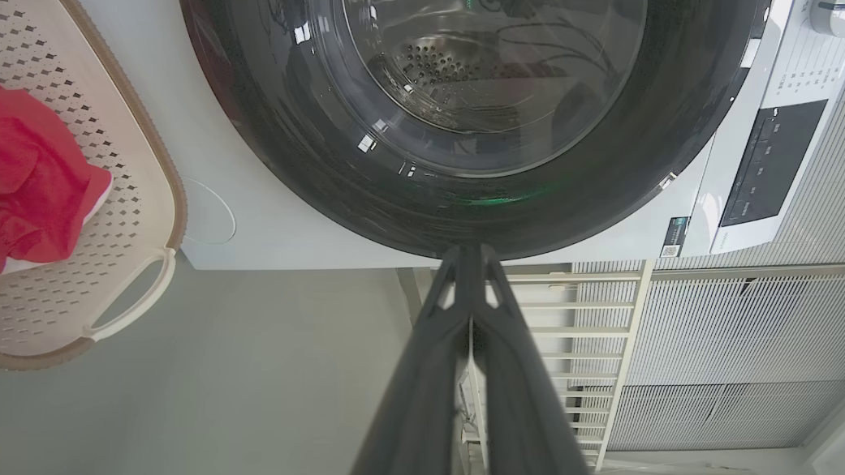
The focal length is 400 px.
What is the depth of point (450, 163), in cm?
44.5
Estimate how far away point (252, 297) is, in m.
0.74
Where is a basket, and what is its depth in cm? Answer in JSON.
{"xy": [153, 183], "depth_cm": 40.4}
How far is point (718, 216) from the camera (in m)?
0.49
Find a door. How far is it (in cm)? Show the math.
Position in the image: (680, 110)
Edges: (210, 84), (740, 84)
Size in the image = 740 - 210 = 530 px
Physical size ≈ 47.7 cm
Depth = focal length * physical size / size in the image = 400 * 47.7 / 530 = 36.0 cm
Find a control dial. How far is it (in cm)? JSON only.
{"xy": [838, 2], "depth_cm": 33.5}
